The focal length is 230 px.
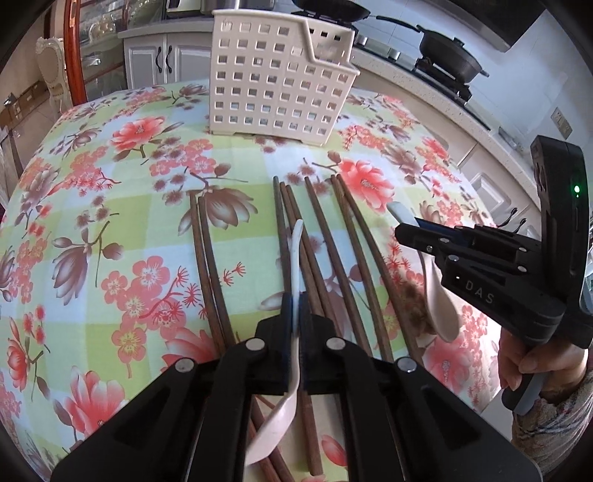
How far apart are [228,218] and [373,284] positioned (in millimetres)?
133

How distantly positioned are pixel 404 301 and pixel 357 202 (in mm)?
110

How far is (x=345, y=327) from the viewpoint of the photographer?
0.159 meters

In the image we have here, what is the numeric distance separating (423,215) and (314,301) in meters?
0.184

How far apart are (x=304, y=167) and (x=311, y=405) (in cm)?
22.0

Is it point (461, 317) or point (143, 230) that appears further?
point (461, 317)

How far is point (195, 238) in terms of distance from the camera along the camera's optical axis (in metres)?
0.165

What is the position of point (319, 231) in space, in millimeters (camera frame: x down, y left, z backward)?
(-11, -21, -197)

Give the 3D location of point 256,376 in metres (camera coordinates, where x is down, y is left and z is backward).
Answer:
(0.041, 0.012, -0.062)

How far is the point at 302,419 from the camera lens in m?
0.118

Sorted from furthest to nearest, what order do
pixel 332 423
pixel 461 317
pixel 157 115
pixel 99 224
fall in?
pixel 157 115 → pixel 461 317 → pixel 99 224 → pixel 332 423

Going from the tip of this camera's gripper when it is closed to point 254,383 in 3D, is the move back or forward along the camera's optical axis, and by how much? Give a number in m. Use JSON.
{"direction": "back", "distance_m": 0.070}

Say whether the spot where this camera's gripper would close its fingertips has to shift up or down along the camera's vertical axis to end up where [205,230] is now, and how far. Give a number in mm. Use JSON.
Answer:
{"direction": "up", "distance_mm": 45}

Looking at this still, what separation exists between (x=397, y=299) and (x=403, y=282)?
0.021m

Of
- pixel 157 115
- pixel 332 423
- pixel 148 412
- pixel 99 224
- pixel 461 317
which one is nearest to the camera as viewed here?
pixel 148 412

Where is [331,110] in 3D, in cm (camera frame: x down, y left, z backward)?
(-14.5, -3.9, -21.6)

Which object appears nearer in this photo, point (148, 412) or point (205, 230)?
point (148, 412)

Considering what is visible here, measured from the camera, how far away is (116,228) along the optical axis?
0.496 ft

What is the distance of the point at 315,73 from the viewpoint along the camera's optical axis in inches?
6.94

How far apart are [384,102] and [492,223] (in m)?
0.365

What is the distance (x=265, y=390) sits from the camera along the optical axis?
2.40 inches

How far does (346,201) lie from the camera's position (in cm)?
22.4

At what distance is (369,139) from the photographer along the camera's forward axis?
31.1cm

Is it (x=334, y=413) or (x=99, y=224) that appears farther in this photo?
(x=99, y=224)

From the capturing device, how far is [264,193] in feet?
0.672

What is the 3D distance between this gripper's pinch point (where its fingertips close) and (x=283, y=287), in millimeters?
36

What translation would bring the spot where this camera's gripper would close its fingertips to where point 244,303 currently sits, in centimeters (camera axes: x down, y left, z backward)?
(0.6, 3.5, -2.2)
